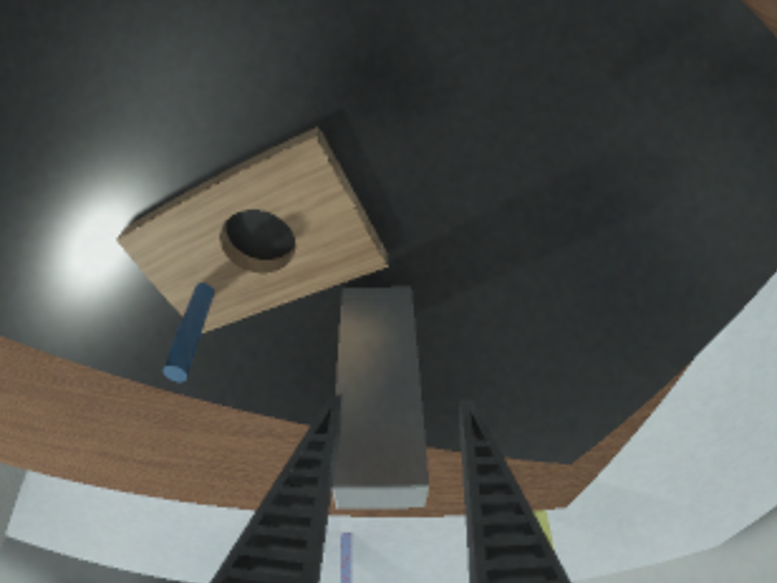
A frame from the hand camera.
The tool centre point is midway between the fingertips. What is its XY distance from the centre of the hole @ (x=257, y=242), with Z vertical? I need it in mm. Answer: 65 mm
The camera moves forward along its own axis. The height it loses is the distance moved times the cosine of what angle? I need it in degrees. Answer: 42 deg
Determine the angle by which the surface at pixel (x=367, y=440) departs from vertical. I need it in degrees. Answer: 0 deg
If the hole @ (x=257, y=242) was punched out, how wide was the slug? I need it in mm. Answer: 38 mm
